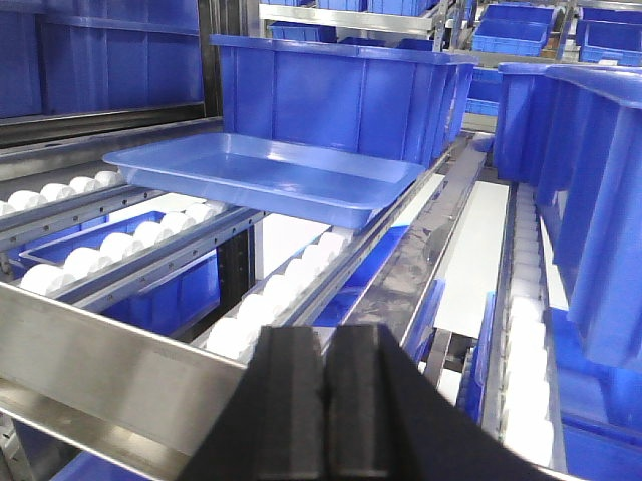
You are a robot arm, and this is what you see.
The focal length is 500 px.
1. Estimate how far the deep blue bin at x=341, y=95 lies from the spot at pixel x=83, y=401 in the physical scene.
Around 53 cm.
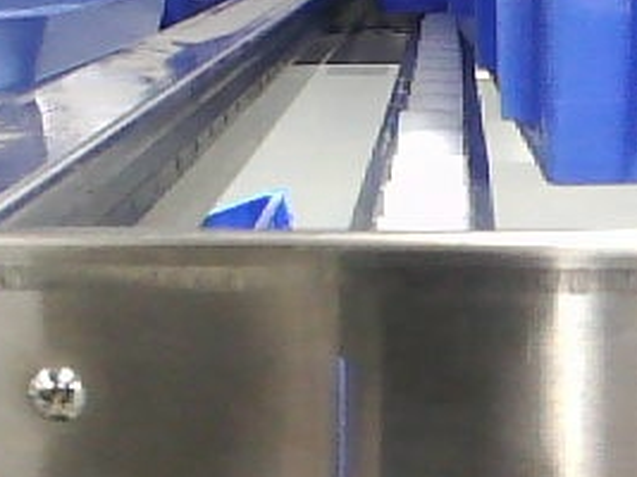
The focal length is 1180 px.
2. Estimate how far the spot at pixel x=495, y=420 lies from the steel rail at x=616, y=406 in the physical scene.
Around 2 cm.
